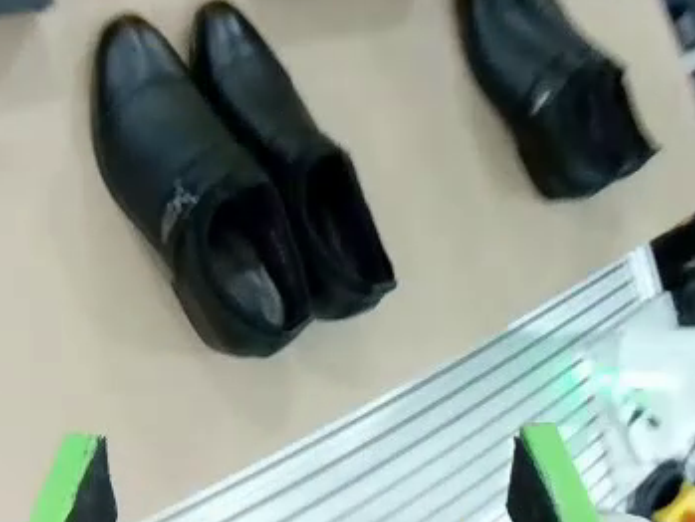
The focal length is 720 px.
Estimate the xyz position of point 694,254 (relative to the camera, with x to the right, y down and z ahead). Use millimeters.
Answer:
(1012, -16, 1947)

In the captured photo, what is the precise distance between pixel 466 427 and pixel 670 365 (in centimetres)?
31.1

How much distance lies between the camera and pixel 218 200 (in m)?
0.453

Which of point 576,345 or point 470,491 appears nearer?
point 470,491

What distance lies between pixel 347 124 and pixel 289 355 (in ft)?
0.693

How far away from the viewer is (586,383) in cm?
96.1

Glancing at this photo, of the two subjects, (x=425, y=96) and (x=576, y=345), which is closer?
(x=425, y=96)

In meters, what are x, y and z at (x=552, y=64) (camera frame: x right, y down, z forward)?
(0.210, -0.198, 0.698)

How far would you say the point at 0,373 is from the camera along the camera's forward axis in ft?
1.481

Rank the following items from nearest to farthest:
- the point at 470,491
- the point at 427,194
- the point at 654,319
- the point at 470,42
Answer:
the point at 427,194 → the point at 470,42 → the point at 470,491 → the point at 654,319

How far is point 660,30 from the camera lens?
97.8 cm

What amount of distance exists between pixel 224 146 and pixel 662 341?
738 mm

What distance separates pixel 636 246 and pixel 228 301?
585mm

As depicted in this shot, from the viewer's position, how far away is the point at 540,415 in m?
0.913

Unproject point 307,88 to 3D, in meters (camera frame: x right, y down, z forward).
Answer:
(-0.034, -0.150, 0.618)

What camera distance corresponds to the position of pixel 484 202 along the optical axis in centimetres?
71.6

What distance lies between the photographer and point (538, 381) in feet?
3.020

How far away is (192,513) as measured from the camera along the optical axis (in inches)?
25.63

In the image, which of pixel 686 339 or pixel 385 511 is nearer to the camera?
pixel 385 511

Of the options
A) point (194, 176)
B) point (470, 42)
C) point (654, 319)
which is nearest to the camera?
point (194, 176)

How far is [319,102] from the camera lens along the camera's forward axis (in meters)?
0.623

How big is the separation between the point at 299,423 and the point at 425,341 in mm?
146

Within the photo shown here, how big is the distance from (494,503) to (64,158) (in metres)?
0.652
